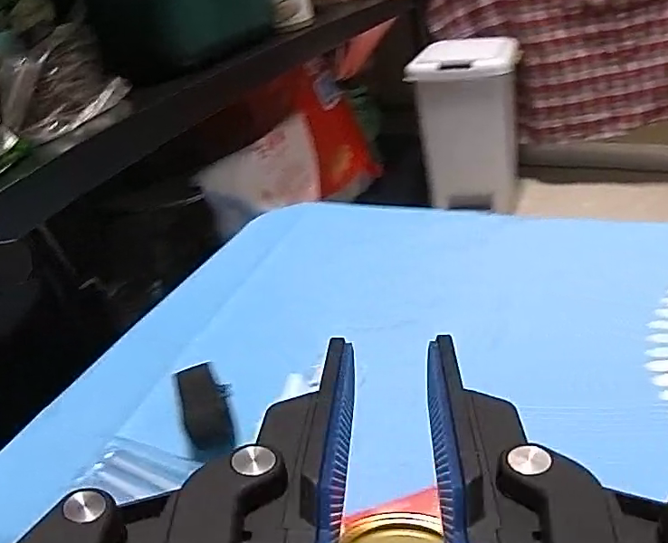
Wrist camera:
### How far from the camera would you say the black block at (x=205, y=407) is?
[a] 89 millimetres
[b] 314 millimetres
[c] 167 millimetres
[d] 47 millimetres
b

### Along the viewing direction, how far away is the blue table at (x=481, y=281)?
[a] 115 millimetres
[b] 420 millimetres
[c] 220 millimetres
b

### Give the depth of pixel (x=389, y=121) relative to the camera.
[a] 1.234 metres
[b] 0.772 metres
a

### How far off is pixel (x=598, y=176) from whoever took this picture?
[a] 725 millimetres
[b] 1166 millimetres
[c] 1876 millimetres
b

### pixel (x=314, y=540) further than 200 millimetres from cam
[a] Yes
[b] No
b

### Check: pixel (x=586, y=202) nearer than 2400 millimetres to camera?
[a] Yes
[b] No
a

